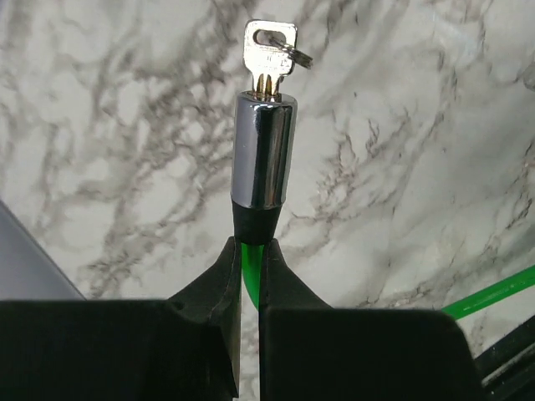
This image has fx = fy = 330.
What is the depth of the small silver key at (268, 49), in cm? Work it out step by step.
Actual size ≈ 2.4 cm
Opposite edges: (264, 95), (272, 21)
Size in pixels = √((272 − 264)² + (95 − 21)²) = 74 px
Depth = focal length × actual size / size in pixels = 330 × 2.4 / 74 = 10.7 cm
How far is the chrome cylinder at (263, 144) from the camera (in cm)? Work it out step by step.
Actual size ≈ 4.0 cm
Opposite edges: (258, 209), (267, 100)
Size in pixels = √((267 − 258)² + (209 − 100)²) = 109 px
Depth = focal length × actual size / size in pixels = 330 × 4.0 / 109 = 12.1 cm
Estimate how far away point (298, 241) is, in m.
0.342
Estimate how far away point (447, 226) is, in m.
0.292
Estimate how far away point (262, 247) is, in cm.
13.0
